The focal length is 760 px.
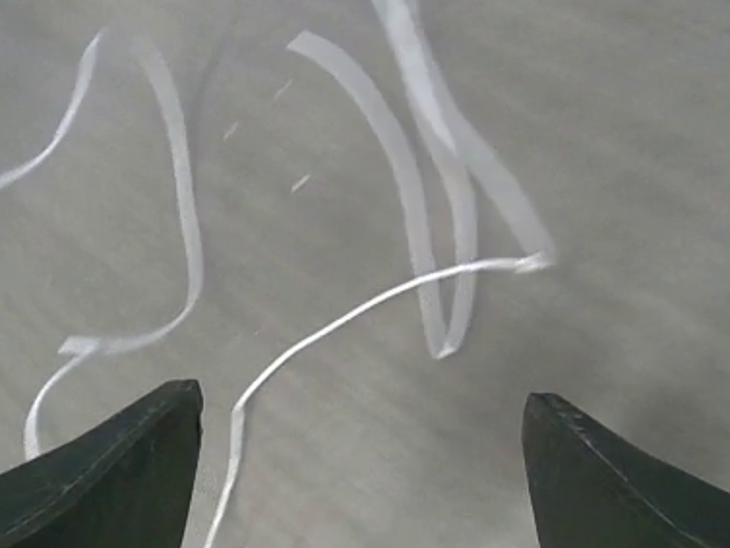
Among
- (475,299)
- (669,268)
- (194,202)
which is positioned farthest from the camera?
(194,202)

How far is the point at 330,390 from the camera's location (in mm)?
237

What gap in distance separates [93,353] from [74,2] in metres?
0.137

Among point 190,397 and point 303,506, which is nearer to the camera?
point 190,397

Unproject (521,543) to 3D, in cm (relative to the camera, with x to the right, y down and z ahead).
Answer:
(4.4, 7.5, 20.6)

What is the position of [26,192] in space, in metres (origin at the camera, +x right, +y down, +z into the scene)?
(-0.137, -0.033, 0.309)

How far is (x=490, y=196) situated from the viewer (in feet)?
0.715

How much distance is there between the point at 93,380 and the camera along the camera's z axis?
285 millimetres

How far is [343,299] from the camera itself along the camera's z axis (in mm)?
237

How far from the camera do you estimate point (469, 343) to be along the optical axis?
21.8 centimetres

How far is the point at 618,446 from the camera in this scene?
0.354 ft

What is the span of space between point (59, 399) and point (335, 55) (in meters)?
0.168

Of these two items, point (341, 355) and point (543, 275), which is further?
point (341, 355)

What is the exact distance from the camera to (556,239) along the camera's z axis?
20.8 cm

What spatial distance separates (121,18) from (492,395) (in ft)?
0.650

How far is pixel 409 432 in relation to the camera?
22.4 centimetres

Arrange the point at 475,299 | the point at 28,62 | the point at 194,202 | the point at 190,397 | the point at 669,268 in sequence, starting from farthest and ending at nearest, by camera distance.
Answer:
the point at 28,62 > the point at 194,202 > the point at 475,299 > the point at 669,268 > the point at 190,397

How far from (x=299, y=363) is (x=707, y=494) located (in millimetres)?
165

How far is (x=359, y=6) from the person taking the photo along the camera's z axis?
24.3cm

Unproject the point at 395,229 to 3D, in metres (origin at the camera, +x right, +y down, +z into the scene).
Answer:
(0.009, -0.013, 0.231)

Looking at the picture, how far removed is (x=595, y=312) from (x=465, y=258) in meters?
0.040

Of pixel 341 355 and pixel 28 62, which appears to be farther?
pixel 28 62

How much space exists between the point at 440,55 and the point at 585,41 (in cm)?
4.2
